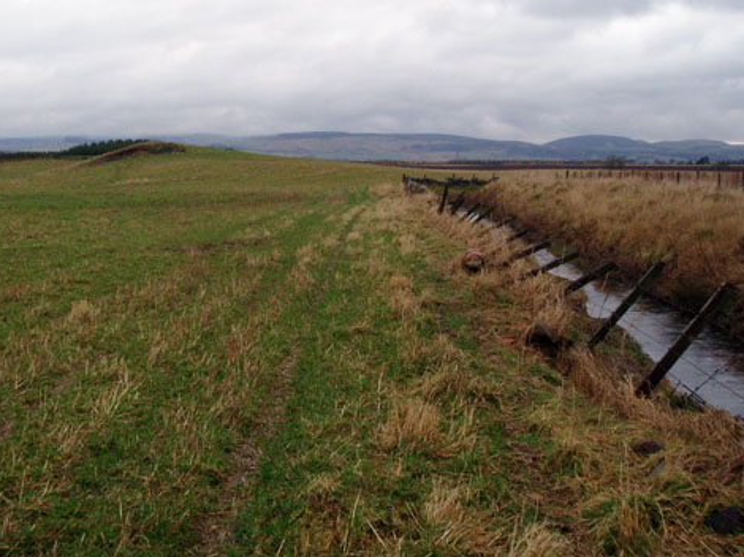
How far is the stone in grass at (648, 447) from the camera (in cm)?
584.8
